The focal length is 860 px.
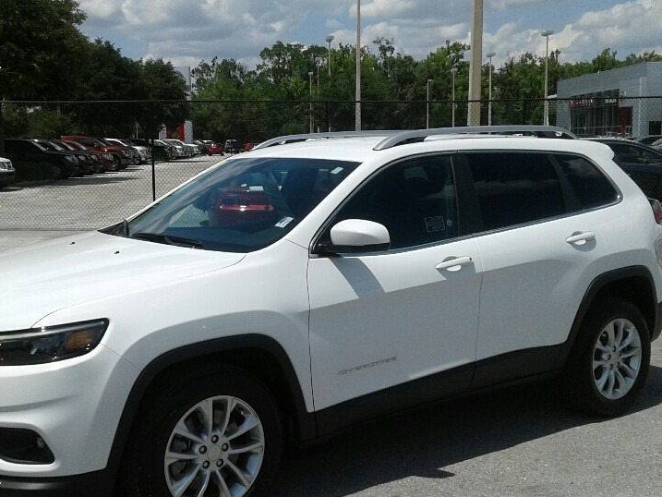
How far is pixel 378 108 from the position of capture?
2174 centimetres

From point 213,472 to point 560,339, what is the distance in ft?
7.59

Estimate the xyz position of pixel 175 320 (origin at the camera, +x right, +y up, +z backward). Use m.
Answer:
(-0.65, -0.30, -3.57)

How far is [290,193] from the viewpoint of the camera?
4.49 meters

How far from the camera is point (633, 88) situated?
5996 centimetres

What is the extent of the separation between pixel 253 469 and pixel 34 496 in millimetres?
962

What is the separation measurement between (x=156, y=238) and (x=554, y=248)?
2.25 m

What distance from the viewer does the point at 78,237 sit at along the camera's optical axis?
5.02 meters

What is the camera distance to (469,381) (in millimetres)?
4685

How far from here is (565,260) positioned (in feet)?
16.6

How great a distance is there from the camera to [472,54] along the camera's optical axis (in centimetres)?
1518

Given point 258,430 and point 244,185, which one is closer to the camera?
point 258,430

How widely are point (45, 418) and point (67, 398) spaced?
0.38ft

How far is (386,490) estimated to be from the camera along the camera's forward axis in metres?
4.31

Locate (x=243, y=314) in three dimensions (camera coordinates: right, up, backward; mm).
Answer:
(-382, -287, -3750)

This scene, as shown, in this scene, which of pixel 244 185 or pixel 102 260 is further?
pixel 244 185

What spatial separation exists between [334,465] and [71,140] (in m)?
35.5

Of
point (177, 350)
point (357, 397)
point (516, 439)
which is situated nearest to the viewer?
point (177, 350)

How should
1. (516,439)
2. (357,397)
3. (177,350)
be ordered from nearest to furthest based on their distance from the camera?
(177,350) < (357,397) < (516,439)

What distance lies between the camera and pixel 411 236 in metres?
4.51

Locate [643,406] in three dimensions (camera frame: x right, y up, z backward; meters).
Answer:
(2.00, -1.02, -5.70)

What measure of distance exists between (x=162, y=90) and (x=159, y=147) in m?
35.6
